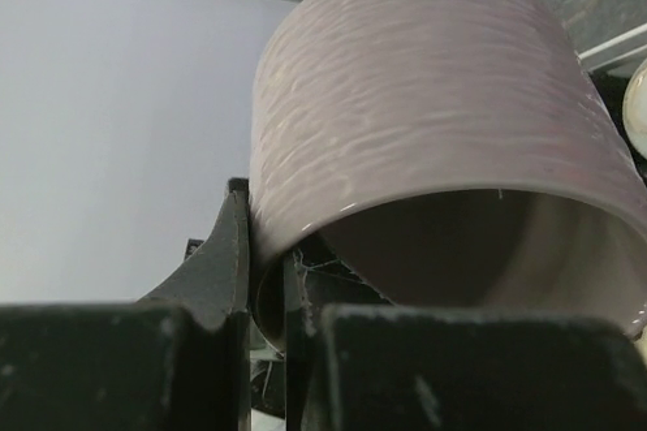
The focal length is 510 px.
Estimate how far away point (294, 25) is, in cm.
13.8
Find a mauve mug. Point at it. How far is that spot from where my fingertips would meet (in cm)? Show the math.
Where the fingertips would meet: at (269, 210), depth ≈ 14.9 cm
Mauve mug: at (434, 130), depth ≈ 9.7 cm
Ahead = object depth − fingertip depth = 9.7 − 14.9 = -5.2 cm
Right of the fingertips ≈ 3.2 cm
Down from the fingertips ≈ -2.1 cm
Distance = √(ahead² + right² + down²) = √((-5.2)² + 3.2² + (-2.1)²) = 6.5 cm
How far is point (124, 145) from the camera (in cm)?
90.6
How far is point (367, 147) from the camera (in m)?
0.100
